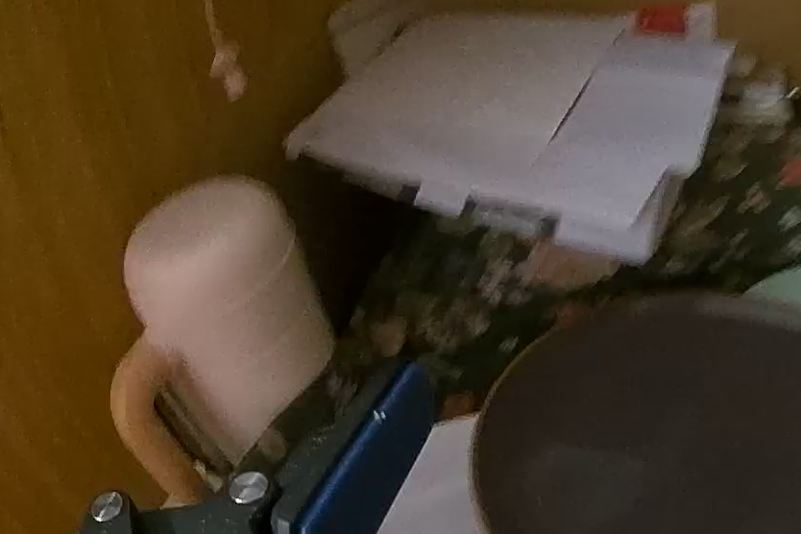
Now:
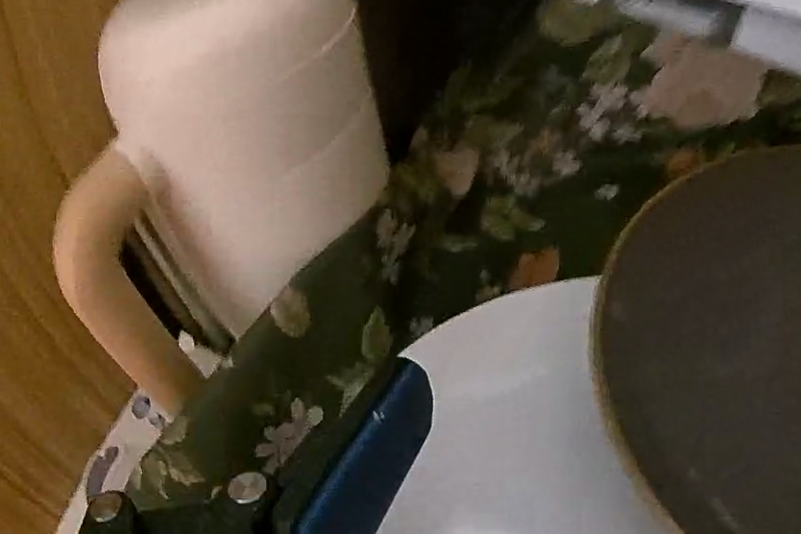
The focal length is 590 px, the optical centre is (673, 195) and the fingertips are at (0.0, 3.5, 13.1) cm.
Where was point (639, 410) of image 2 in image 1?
[515, 526]
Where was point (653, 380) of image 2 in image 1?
[524, 500]
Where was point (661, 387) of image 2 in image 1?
[531, 504]
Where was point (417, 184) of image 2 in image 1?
[357, 352]
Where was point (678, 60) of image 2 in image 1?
[540, 243]
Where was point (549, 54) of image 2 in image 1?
[450, 241]
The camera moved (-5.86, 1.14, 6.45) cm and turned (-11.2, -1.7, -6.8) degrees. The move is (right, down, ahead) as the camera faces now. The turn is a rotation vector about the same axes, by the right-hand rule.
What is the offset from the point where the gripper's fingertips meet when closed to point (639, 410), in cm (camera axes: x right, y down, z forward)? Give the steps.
Match in image 1: (515, 526)
Lens distortion: too large to triangulate
Depth by eye ≈ 14.0 cm
Right of the camera ≈ -0.8 cm
Down from the camera ≈ 5.3 cm
From the fingertips = (right, down, depth) − fingertips = (-0.8, 5.3, 14.0) − (0.0, 3.5, 13.1) = (-0.8, 1.8, 0.9) cm
Between the fingers? no
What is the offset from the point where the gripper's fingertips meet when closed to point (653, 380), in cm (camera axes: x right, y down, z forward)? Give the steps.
Match in image 1: (524, 500)
Lens distortion: too large to triangulate
Depth by eye ≈ 14.8 cm
Right of the camera ≈ -0.5 cm
Down from the camera ≈ 4.8 cm
From the fingertips = (right, down, depth) − fingertips = (-0.5, 4.8, 14.8) − (0.0, 3.5, 13.1) = (-0.5, 1.3, 1.7) cm
Between the fingers? maybe
